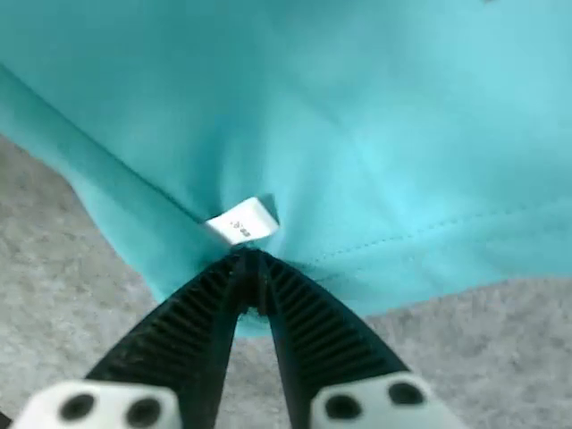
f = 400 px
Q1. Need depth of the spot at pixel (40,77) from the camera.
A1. Roughly 10.8 cm.

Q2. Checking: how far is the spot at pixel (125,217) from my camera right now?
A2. That's 12.3 cm.

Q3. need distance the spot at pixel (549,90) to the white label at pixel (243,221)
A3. It comes to 9.0 cm.

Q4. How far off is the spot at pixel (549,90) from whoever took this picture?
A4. It's 10.5 cm away.

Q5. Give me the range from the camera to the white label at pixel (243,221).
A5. Maybe 12.4 cm.

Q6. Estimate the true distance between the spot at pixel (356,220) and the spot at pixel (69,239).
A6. Best guess: 9.0 cm.

